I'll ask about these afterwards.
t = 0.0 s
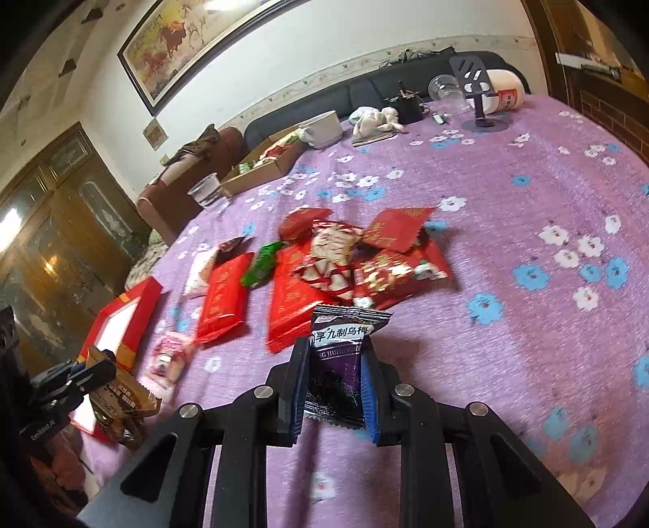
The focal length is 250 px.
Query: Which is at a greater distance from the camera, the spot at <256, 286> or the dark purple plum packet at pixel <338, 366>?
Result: spot at <256, 286>
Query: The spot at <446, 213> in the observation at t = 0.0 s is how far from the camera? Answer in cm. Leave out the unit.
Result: 19.4
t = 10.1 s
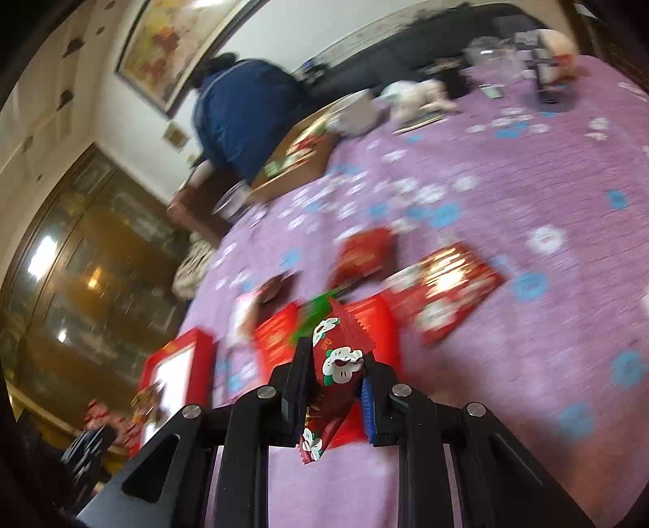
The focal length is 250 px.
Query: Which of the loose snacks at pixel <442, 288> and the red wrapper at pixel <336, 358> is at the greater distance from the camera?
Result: loose snacks
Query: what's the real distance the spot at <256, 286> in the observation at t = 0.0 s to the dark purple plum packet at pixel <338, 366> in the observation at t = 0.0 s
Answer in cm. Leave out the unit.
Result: 15.3
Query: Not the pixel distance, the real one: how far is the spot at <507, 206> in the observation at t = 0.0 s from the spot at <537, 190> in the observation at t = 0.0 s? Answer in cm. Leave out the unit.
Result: 4.7
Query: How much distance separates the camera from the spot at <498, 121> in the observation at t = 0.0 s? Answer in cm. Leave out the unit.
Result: 27.8
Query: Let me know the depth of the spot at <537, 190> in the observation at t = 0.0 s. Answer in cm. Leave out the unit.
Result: 16.2
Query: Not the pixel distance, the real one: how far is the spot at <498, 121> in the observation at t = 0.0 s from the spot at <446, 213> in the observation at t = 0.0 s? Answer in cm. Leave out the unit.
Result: 28.0
